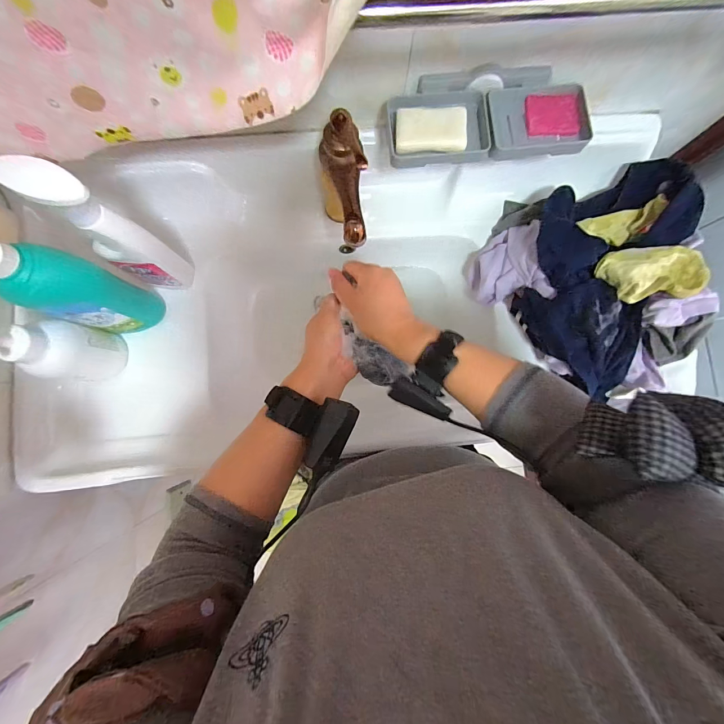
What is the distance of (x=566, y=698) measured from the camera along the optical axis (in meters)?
0.137

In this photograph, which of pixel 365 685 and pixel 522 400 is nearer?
pixel 365 685

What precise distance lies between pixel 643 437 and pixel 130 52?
0.457 meters

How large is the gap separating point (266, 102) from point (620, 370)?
0.607 metres

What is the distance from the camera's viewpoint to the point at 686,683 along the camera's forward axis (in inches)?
5.04

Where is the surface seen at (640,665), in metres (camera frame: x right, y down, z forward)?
(0.114, 0.124, 0.136)

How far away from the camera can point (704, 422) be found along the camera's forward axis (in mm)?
208

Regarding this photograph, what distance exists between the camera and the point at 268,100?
0.965ft

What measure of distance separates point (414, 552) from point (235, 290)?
55.4 cm

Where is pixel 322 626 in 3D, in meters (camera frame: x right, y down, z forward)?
(-0.022, 0.145, 0.182)

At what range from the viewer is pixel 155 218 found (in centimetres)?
55.3

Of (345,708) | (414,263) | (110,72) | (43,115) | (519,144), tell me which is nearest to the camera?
(345,708)

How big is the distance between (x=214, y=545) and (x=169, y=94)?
395mm

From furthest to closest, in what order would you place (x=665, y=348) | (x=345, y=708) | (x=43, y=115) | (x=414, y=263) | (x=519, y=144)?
(x=414, y=263) → (x=665, y=348) → (x=519, y=144) → (x=43, y=115) → (x=345, y=708)

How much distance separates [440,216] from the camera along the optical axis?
616 millimetres

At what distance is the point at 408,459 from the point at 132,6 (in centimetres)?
44.6

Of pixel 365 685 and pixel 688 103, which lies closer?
pixel 365 685

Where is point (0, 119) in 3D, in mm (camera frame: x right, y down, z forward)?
(-335, -225, 309)

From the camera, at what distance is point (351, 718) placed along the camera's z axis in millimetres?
150

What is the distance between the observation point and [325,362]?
0.357 meters

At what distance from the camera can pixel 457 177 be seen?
0.573m

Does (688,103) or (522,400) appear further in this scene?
(688,103)

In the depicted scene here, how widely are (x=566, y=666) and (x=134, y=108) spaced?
19.58 inches
